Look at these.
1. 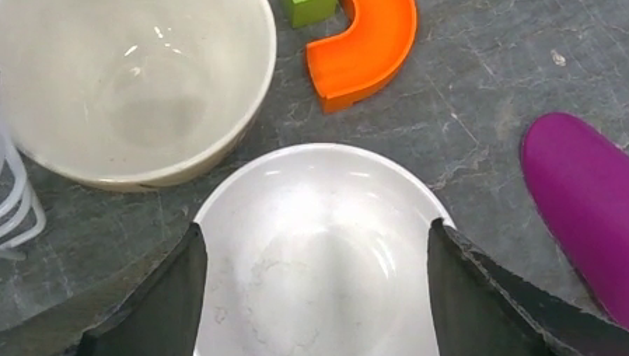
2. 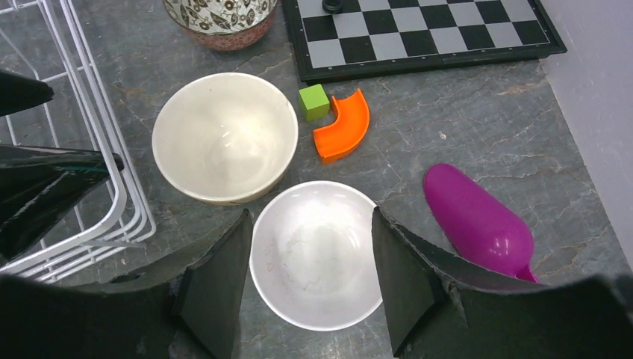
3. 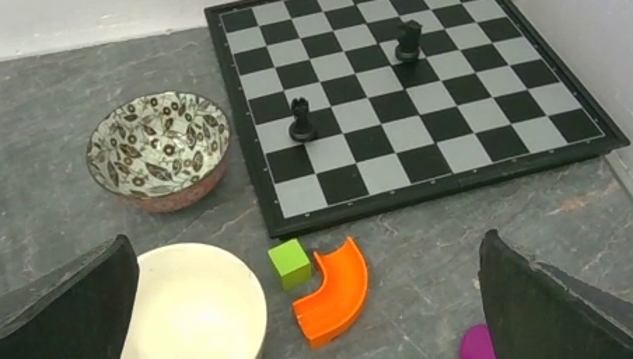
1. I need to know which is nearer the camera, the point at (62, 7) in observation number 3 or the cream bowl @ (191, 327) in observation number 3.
cream bowl @ (191, 327) in observation number 3
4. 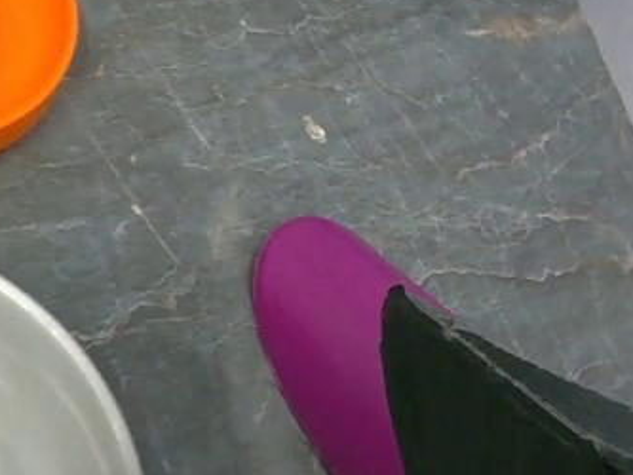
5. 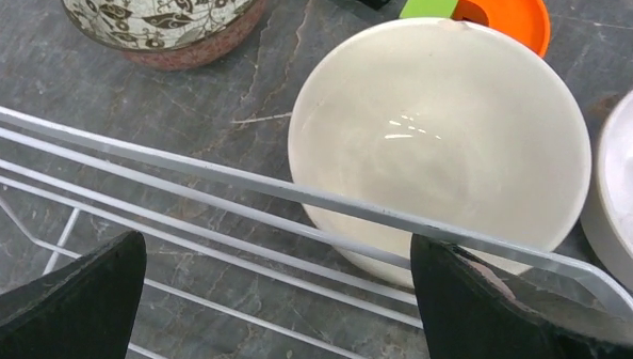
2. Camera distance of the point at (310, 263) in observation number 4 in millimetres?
233
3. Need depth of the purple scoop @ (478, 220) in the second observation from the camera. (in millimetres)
279
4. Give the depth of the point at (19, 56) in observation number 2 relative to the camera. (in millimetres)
349
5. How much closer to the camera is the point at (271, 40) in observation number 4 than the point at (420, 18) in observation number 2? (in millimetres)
96
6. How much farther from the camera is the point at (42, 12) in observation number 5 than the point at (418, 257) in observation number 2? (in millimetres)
209
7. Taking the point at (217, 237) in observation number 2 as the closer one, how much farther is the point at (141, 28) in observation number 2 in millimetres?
266
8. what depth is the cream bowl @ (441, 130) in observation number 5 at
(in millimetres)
240
